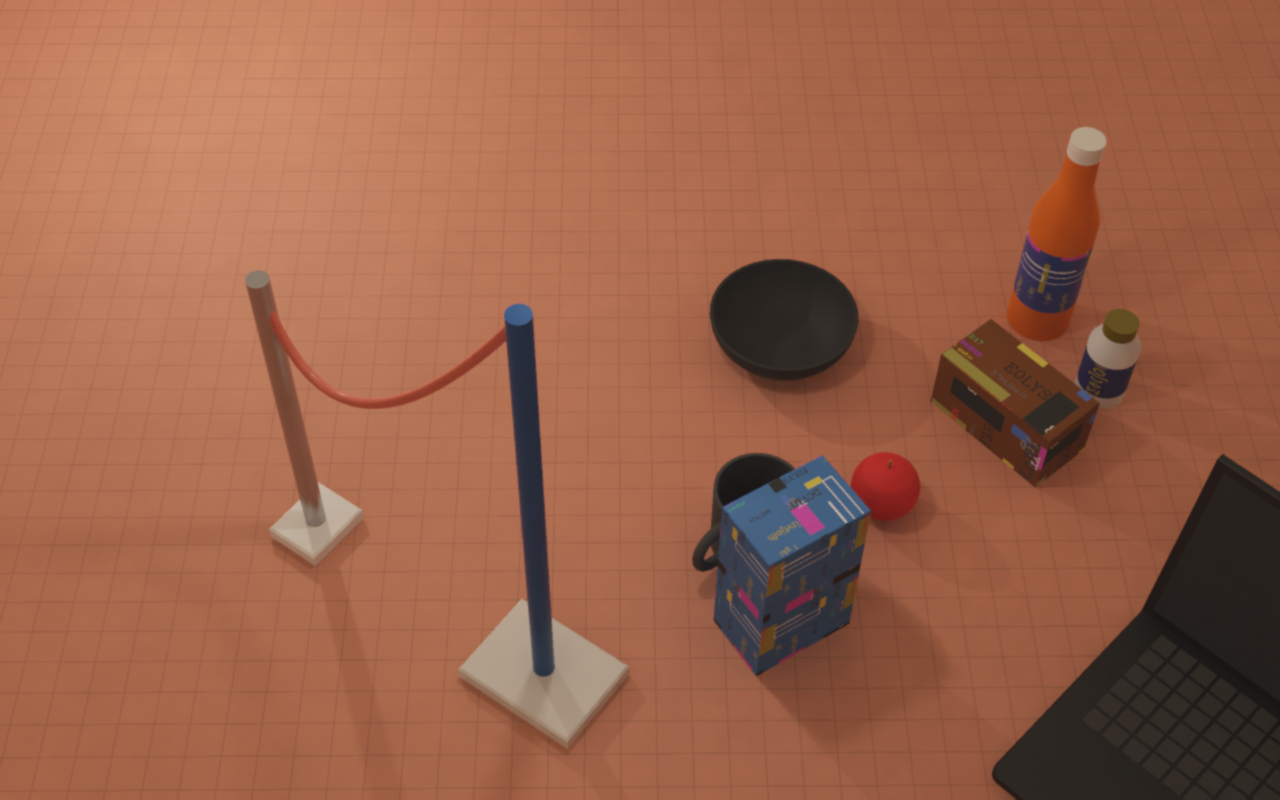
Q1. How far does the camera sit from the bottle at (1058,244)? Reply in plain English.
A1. Somewhere near 1.54 meters.

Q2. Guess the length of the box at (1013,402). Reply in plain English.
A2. About 0.15 meters.

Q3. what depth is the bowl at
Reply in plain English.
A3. 1.65 meters, roughly.

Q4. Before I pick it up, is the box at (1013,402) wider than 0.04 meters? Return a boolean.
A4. true

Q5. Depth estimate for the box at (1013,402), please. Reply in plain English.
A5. 1.51 meters.

